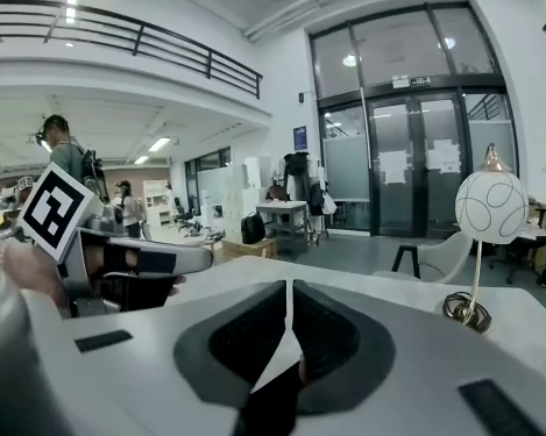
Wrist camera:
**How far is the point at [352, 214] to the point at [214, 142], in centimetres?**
408 centimetres

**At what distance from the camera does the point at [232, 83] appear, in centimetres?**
278 centimetres

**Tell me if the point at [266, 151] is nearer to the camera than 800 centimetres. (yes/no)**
yes

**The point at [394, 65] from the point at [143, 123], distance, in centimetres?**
493 centimetres

